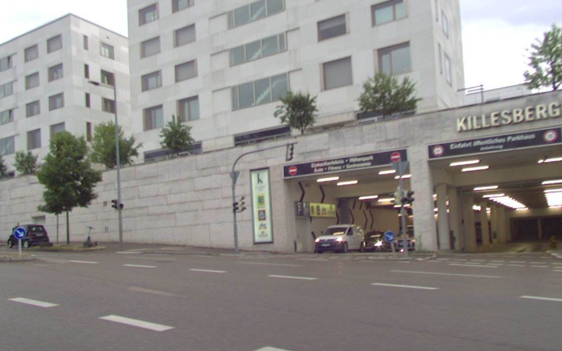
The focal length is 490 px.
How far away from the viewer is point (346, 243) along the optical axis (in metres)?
28.7

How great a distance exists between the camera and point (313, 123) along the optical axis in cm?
3392

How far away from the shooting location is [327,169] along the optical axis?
2828 cm

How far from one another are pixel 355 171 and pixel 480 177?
30.2 feet

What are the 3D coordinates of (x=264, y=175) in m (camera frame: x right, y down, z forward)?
(-1.07, -0.01, 30.43)

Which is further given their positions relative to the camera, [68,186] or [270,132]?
[270,132]

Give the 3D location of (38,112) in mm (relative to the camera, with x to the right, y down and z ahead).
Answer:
(-24967, -6387, 49404)

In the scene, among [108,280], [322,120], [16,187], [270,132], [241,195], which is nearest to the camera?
[108,280]

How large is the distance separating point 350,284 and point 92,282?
572 cm

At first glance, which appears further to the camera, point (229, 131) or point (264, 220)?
point (229, 131)

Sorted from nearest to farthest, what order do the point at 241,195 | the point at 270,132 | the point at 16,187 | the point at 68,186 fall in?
the point at 68,186
the point at 241,195
the point at 270,132
the point at 16,187

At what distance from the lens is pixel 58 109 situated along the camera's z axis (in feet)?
157

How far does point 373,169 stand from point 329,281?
60.5ft

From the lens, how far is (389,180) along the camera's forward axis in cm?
3521

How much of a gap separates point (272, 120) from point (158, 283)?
26.2 metres

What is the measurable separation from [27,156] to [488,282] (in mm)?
43749

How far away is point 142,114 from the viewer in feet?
139

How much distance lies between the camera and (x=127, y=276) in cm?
1217

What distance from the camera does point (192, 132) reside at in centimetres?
3952

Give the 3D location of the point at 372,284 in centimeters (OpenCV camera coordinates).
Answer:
(192, 224, 1027)

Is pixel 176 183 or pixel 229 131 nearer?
pixel 176 183

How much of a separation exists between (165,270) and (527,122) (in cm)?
1849

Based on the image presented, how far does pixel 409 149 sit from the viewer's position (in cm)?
2620
